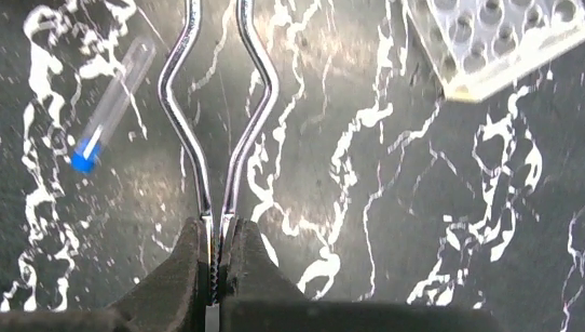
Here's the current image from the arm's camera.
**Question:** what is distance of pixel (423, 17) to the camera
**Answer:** 27.1 centimetres

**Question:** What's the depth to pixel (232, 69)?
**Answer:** 27.2 centimetres

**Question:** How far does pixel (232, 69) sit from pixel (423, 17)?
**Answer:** 11.1 centimetres

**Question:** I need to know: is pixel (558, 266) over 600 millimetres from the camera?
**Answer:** nope

